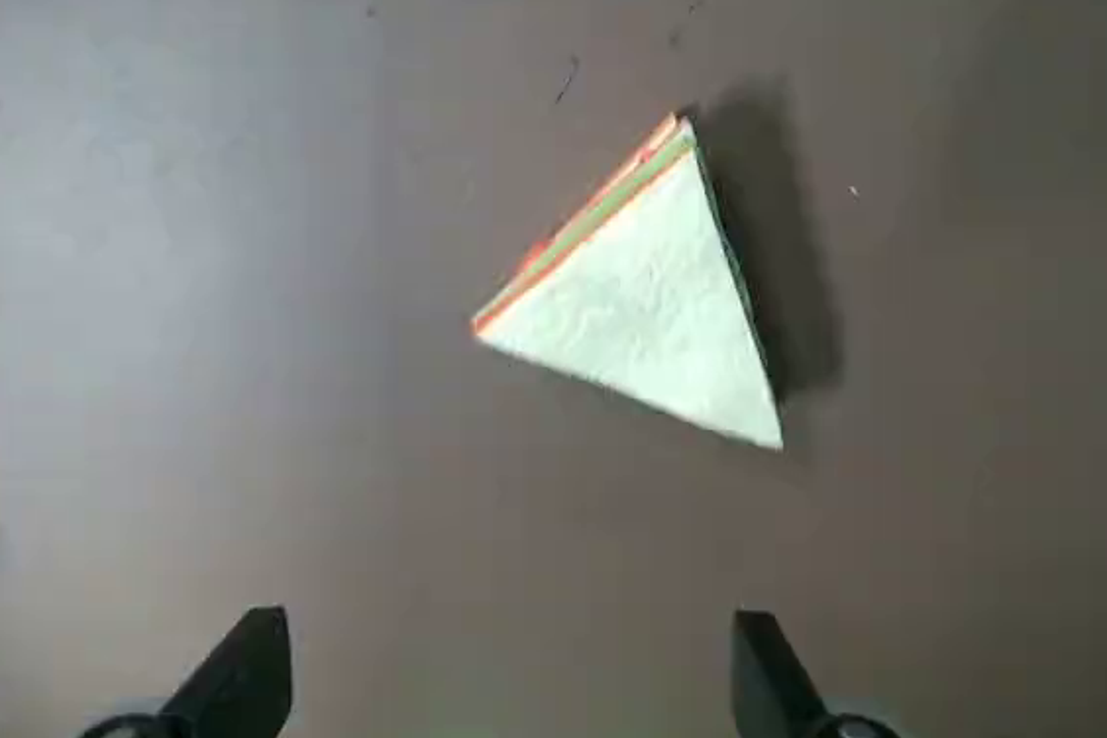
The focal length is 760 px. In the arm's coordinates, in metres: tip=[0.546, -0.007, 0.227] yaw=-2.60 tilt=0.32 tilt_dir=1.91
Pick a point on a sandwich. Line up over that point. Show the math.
Sandwich: pixel (634, 293)
Where the gripper would land: (565, 311)
Error right in the picture ≈ 0.028 m
Error up in the picture ≈ 0.009 m
Picture right, in the arm's axes = (cos(yaw), sin(yaw)) = (cos(-2.60), sin(-2.60)) = (-0.857, -0.516)
Picture up, in the arm's axes = (-sin(yaw), cos(yaw)) = (0.516, -0.857)
Move = error right * picture right + error up * picture up = 0.028 * (-0.857, -0.516) + 0.009 * (0.516, -0.857) = (-0.019, -0.022) m
Target = tip + move = (0.546, -0.007) + (-0.019, -0.022) = (0.527, -0.029) m
Length of the move = sqrt((-0.019)^2 + (-0.022)^2) = 0.029 m
Lined up before moving (within 0.02 m)? 0.029 >= 0.02, so no
